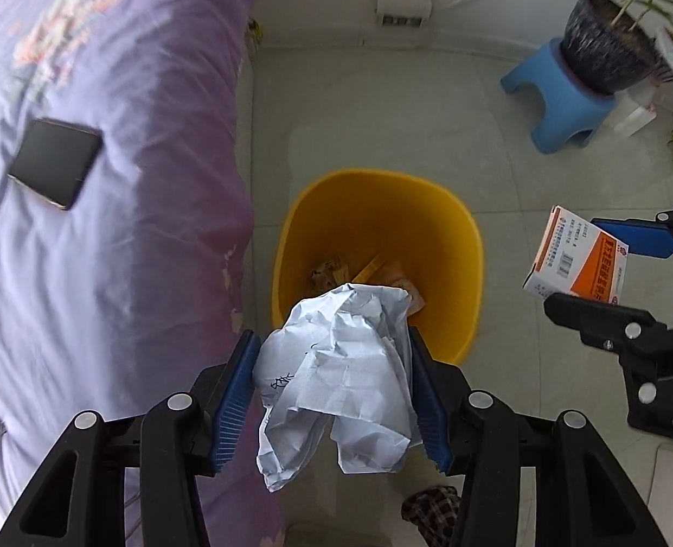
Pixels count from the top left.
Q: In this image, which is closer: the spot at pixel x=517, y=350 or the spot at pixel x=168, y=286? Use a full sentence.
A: From the camera's viewpoint, the closer of the spot at pixel x=517, y=350 and the spot at pixel x=168, y=286 is the spot at pixel x=168, y=286.
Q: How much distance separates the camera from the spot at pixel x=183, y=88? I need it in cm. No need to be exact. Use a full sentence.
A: The spot at pixel x=183, y=88 appears at a camera distance of 24 centimetres.
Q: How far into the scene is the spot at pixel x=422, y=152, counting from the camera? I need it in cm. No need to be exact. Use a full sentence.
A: The camera sees the spot at pixel x=422, y=152 at a depth of 74 centimetres.
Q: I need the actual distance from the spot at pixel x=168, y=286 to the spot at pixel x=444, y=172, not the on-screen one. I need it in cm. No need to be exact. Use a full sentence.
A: The vector from the spot at pixel x=168, y=286 to the spot at pixel x=444, y=172 has a length of 68 centimetres.
